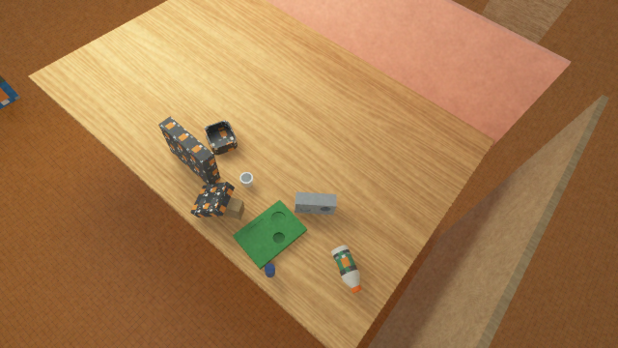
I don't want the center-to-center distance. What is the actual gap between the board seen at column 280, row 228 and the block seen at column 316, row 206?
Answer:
Roughly 1.1 centimetres
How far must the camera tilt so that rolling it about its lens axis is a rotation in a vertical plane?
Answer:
Roughly 60 deg
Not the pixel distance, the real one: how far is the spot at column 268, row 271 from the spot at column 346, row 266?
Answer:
Roughly 23.3 centimetres
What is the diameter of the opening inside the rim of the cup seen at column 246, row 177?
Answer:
Roughly 3.6 centimetres
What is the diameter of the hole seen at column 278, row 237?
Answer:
Roughly 3.8 centimetres
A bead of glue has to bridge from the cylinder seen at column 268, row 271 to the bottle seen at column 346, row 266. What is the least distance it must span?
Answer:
Roughly 18.5 centimetres
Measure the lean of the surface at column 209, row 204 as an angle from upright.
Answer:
Roughly 51 deg
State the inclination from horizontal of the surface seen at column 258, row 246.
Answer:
Roughly 0 deg
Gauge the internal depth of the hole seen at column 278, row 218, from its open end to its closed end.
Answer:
Roughly 0.8 centimetres
